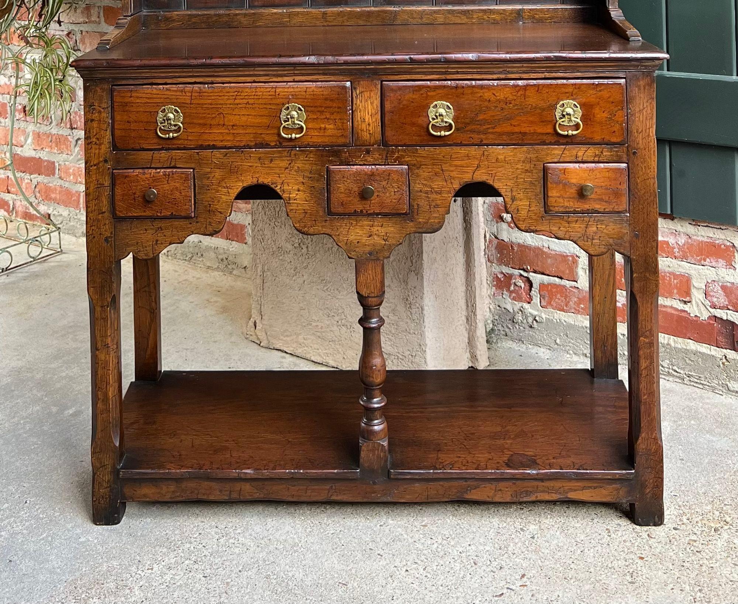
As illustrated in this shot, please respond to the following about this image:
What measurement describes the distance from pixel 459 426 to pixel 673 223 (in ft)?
3.11

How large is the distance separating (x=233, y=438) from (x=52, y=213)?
2562 millimetres

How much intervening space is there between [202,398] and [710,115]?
1.50m

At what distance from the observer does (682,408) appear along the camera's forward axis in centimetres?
261

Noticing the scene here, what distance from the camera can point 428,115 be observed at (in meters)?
1.90

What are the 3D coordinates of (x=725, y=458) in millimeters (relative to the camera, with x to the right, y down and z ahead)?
(867, 380, 2340)

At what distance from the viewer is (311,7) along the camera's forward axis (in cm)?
232

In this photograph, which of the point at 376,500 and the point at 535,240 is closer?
the point at 376,500

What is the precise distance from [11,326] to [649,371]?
2.29 metres

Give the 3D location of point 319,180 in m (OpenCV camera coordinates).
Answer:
(-0.10, -0.24, 1.94)

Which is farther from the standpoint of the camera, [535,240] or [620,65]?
[535,240]

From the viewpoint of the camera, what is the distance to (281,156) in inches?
75.9

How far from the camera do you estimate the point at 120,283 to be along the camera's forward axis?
205 centimetres

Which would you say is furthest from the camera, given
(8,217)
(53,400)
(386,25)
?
(8,217)

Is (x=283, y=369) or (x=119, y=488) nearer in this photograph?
(x=119, y=488)

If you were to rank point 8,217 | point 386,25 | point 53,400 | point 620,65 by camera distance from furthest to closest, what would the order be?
point 8,217 > point 53,400 > point 386,25 > point 620,65

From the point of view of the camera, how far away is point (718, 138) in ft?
8.22

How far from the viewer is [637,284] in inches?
77.1

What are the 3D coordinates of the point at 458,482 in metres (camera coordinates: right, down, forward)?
(0.19, 0.39, 2.06)

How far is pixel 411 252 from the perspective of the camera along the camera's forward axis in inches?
107

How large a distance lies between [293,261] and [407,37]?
1007mm

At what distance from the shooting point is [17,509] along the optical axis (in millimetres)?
2172

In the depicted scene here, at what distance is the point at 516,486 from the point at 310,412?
55 cm
